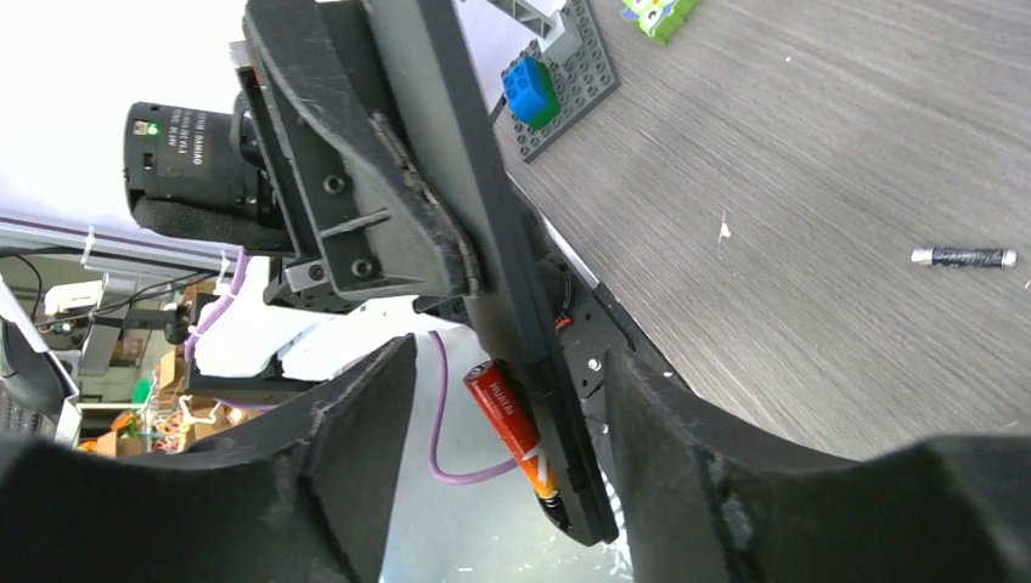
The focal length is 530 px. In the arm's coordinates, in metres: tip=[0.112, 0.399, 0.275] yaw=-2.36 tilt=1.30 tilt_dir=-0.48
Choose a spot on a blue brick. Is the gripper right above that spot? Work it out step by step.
Blue brick: at (525, 90)
Spot straight below the gripper: (507, 352)
Error right in the picture ≈ -0.206 m, after correcting for the viewing angle (in raw pixels, the point is right of the landing spot)
Error up in the picture ≈ 0.304 m
Picture right, in the arm's axes = (cos(yaw), sin(yaw)) = (cos(-2.36), sin(-2.36)) = (-0.710, -0.704)
Picture up, in the arm's axes = (-sin(yaw), cos(yaw)) = (0.704, -0.710)
Move = error right · picture right + error up · picture up = -0.206 · (-0.710, -0.704) + 0.304 · (0.704, -0.710) = (0.360, -0.071) m
Target = tip + move = (0.112, 0.399) + (0.360, -0.071) = (0.472, 0.328) m
Length of the move = √(0.360² + (-0.071)²) = 0.367 m
Lined up (within 0.02 m)? 0.367 ≥ 0.02, so no
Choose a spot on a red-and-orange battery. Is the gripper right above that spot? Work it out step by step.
Red-and-orange battery: at (516, 425)
Spot straight below the gripper: (507, 352)
Error right in the picture ≈ 0.002 m
Error up in the picture ≈ -0.020 m
Picture right, in the arm's axes = (cos(yaw), sin(yaw)) = (cos(-2.36), sin(-2.36)) = (-0.710, -0.704)
Picture up, in the arm's axes = (-sin(yaw), cos(yaw)) = (0.704, -0.710)
Move = error right · picture right + error up · picture up = 0.002 · (-0.710, -0.704) + (-0.020) · (0.704, -0.710) = (-0.015, 0.013) m
Target = tip + move = (0.112, 0.399) + (-0.015, 0.013) = (0.097, 0.412) m
Length of the move = √((-0.015)² + 0.013²) = 0.01985 m
Lined up (within 0.02 m)? 0.01985 < 0.02, so yes
